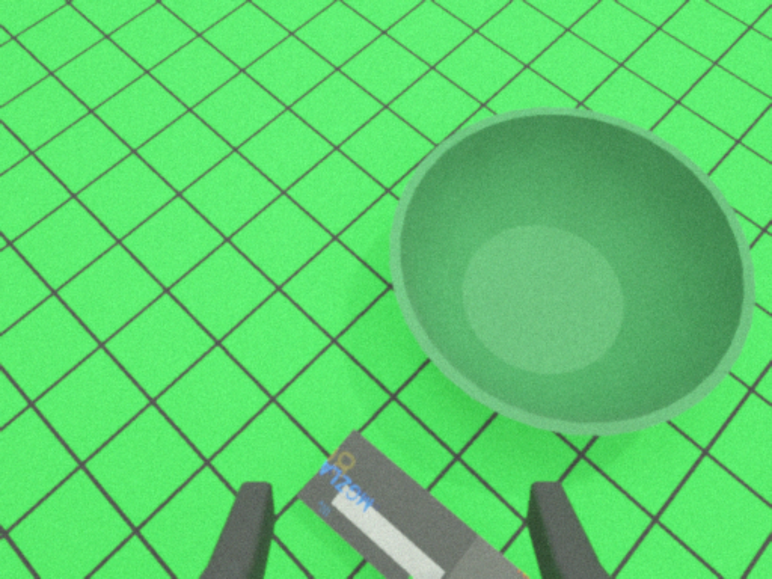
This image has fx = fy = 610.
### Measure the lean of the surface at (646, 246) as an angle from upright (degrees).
42 deg

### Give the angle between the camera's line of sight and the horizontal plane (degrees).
67 deg

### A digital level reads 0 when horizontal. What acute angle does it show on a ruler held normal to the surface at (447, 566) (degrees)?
90 deg

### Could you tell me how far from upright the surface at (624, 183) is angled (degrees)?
30 deg

